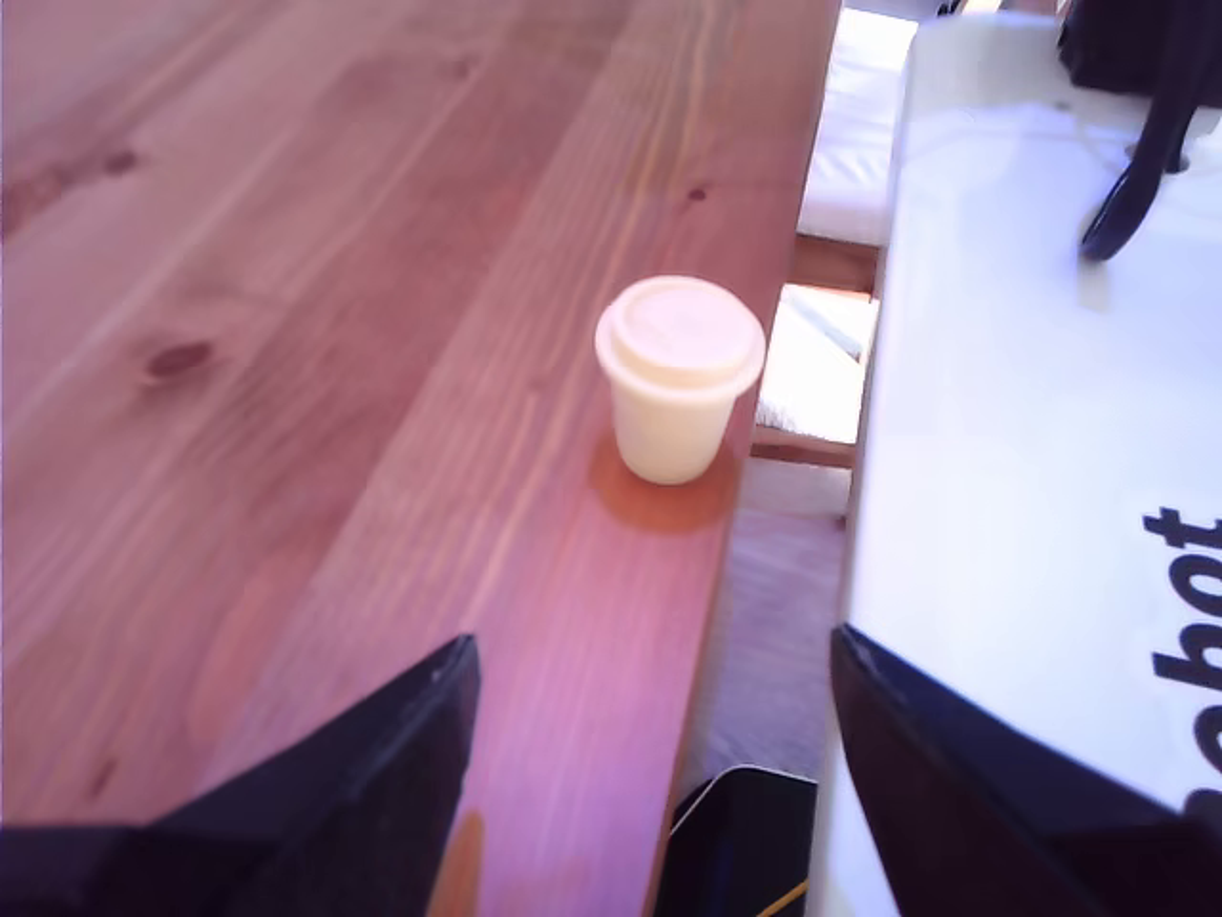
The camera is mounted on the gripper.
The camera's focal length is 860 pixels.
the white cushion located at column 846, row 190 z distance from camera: 28.3 in
